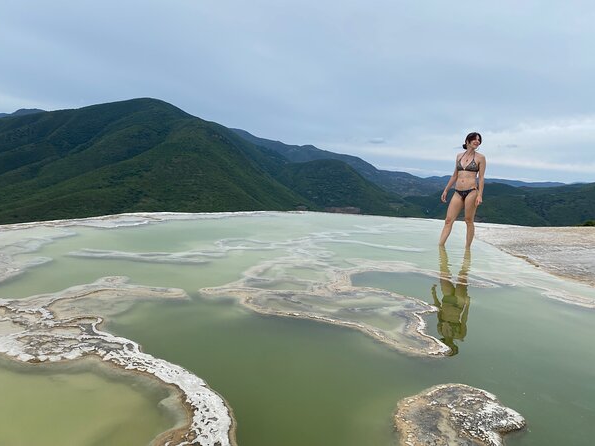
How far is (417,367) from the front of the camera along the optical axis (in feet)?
12.4

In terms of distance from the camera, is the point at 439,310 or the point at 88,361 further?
the point at 439,310

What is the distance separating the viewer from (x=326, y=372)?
363 centimetres

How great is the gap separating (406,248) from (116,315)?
794 centimetres

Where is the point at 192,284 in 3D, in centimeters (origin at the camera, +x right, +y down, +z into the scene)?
(-180, 106, 622)

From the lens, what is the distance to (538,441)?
2.78 meters

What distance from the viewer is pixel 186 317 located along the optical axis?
15.8ft

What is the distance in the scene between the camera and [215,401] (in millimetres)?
3011

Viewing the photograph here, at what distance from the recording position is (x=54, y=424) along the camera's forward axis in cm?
266

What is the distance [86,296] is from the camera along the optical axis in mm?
5339

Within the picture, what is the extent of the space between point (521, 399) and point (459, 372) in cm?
56

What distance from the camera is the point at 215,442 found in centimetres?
256

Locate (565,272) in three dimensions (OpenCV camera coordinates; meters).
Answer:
(6.16, 1.14, 8.53)

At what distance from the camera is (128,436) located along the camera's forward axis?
8.59 feet

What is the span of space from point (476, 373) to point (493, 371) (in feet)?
0.71

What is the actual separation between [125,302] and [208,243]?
4444 mm

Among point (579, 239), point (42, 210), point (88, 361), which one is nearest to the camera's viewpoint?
point (88, 361)

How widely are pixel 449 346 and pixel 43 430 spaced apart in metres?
3.96

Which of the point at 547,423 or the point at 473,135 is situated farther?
the point at 473,135

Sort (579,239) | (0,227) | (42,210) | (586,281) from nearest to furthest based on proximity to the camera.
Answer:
(586,281) → (0,227) → (579,239) → (42,210)

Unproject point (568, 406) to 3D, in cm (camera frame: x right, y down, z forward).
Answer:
(237, 161, 324)

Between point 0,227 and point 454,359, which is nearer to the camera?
point 454,359

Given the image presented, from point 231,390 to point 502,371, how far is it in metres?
2.75
